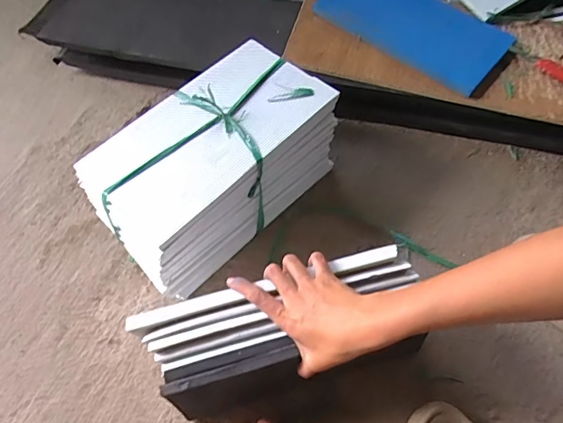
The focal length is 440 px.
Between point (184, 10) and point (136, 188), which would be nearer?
point (136, 188)

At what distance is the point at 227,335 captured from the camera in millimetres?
445

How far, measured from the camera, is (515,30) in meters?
0.72

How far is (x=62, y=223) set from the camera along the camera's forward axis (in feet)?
2.07

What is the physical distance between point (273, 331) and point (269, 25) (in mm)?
503

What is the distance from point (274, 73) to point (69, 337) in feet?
1.38

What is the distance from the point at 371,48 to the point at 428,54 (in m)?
0.17

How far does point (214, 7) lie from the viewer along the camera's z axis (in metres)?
0.73

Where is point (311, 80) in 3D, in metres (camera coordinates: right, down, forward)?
(0.038, -0.165, 0.558)

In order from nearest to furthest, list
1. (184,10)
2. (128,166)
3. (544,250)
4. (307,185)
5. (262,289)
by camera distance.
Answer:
(544,250) → (262,289) → (128,166) → (307,185) → (184,10)

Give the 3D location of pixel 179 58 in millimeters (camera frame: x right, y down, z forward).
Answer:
(-155, -233, 676)

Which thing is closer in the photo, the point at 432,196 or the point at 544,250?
the point at 544,250

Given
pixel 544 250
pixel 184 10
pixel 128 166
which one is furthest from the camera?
pixel 184 10

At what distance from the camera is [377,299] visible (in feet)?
1.28

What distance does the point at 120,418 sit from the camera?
0.52 m

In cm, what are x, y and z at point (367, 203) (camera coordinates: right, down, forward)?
(12.5, -1.2, 64.7)

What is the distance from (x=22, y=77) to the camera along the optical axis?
76.3 centimetres

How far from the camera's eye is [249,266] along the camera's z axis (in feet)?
1.98

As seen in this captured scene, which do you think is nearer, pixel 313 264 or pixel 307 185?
pixel 313 264

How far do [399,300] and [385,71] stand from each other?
39.6cm

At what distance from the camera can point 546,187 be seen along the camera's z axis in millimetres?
661

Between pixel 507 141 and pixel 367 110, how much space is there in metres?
0.22

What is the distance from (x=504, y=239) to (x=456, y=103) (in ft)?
0.67
